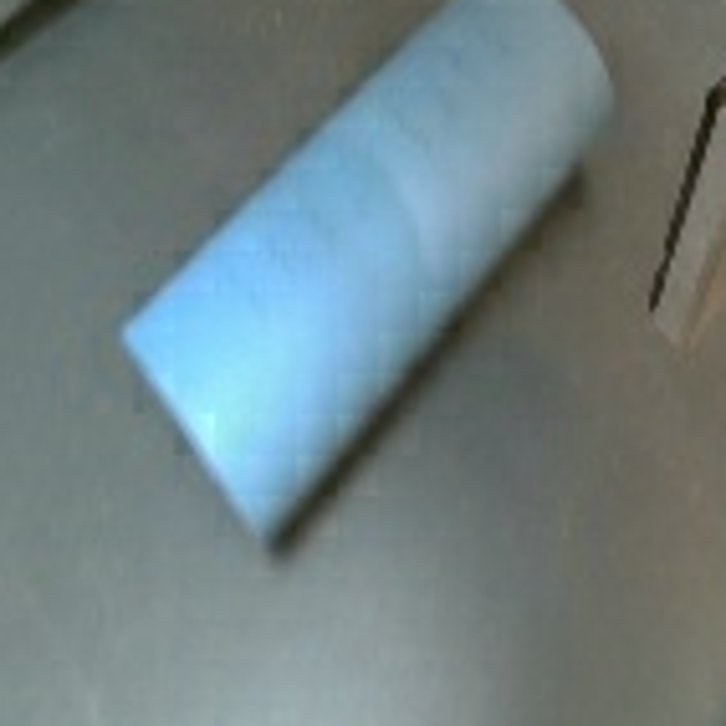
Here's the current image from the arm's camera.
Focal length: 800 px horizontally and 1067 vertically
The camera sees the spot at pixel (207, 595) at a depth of 0.157 m.
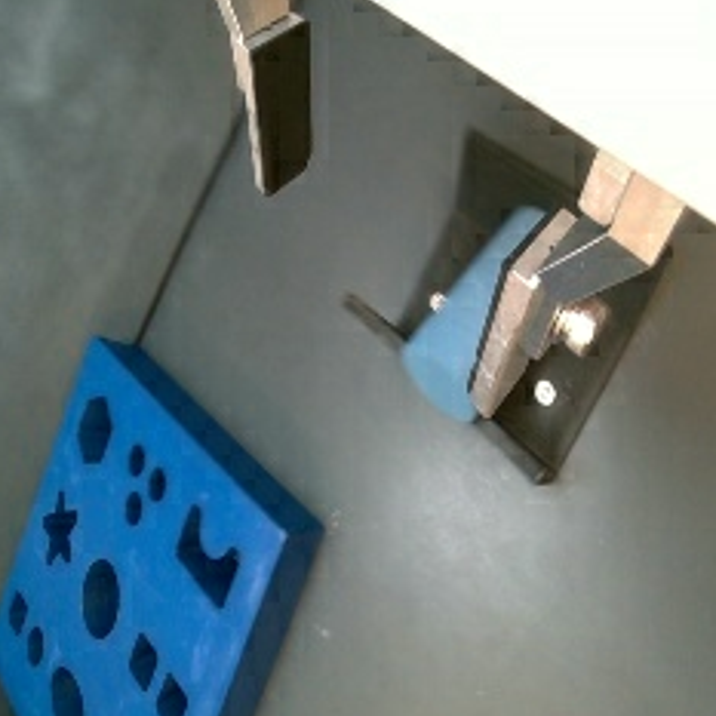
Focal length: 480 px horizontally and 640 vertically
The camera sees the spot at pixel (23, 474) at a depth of 0.434 m.
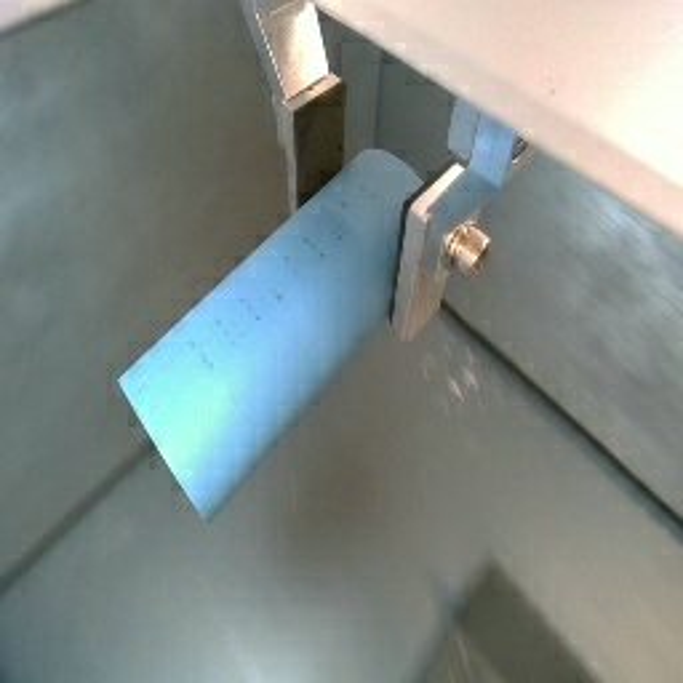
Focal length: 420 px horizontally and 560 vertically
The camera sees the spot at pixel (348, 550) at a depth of 0.278 m.
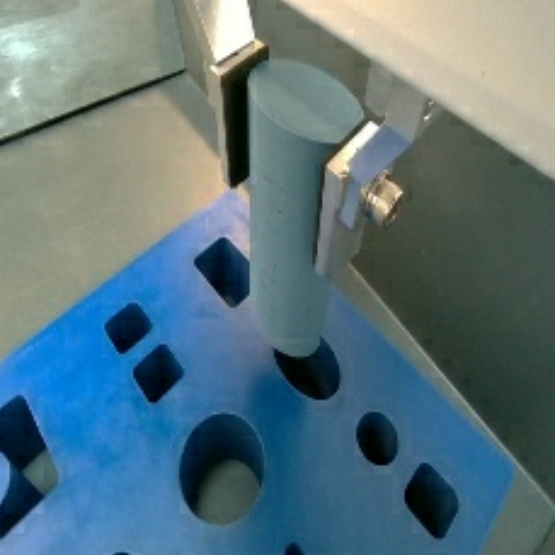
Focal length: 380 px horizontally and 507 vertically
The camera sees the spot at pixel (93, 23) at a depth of 0.429 m.
